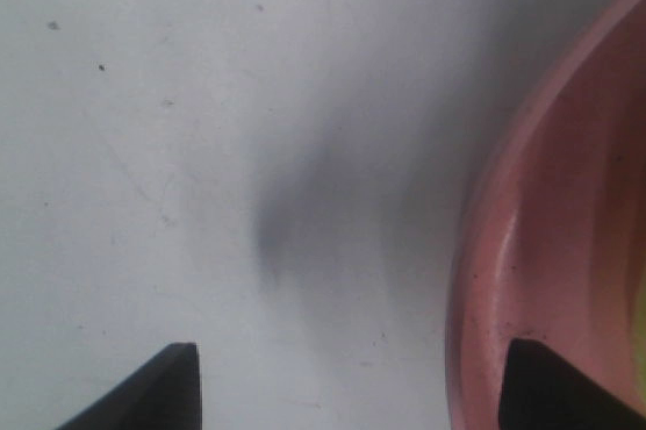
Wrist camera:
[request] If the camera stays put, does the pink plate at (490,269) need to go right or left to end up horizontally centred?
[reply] left
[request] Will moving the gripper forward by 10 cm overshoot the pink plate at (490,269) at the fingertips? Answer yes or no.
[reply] yes
